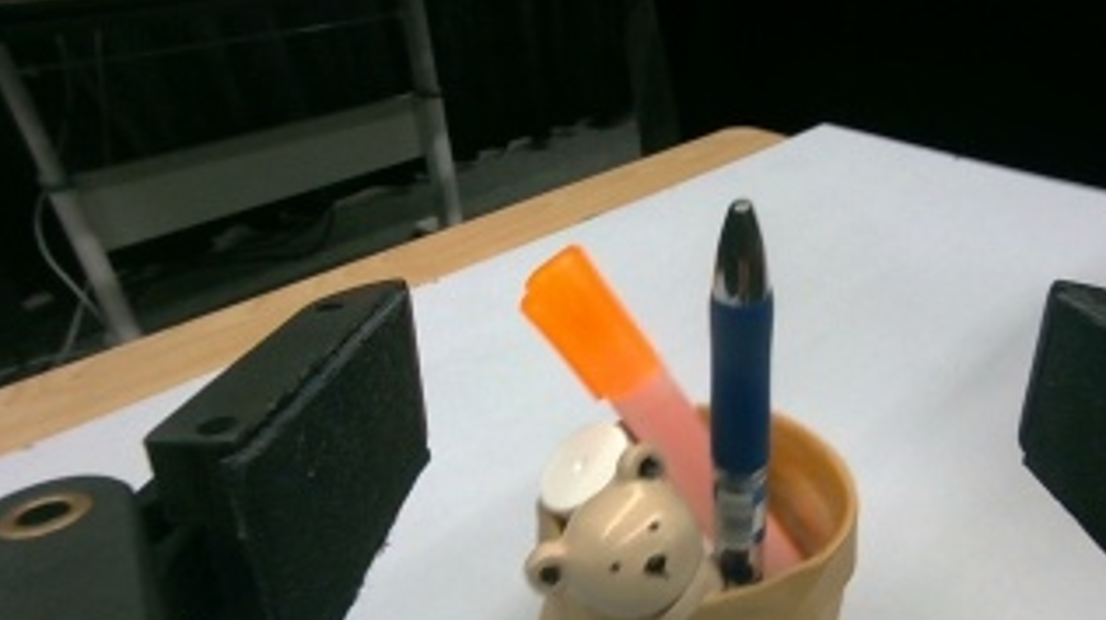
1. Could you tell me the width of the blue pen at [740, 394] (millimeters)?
roughly 10 millimeters
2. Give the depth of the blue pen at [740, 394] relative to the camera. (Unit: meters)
Its depth is about 0.138 meters.
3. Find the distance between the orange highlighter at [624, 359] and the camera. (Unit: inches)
7.2 inches.
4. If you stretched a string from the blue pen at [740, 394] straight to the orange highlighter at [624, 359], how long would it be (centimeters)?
That's roughly 5.0 centimeters.
